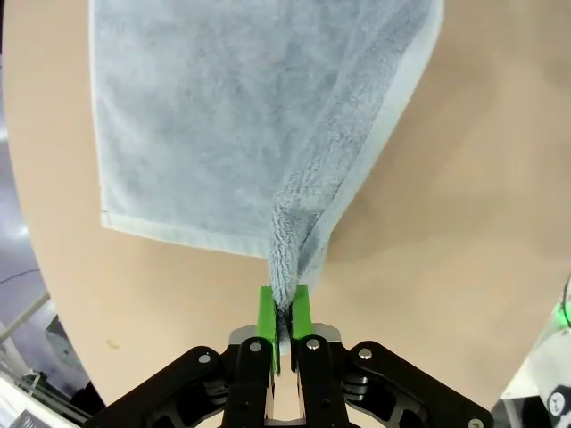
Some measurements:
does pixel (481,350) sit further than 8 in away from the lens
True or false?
True
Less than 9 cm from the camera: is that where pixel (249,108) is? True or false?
False
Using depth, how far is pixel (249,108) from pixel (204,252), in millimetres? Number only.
126
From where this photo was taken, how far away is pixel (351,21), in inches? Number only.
7.0
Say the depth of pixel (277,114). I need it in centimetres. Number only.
21.1
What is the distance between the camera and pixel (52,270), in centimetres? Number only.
33.2
